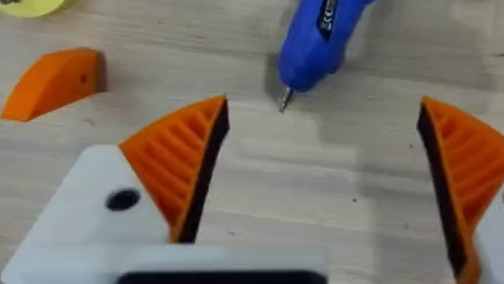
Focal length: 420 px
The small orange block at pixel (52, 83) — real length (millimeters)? I'd put the small orange block at pixel (52, 83) at 89 millimeters.
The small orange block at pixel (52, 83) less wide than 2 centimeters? no
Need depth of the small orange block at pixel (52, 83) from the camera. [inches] Roughly 12.2 inches.
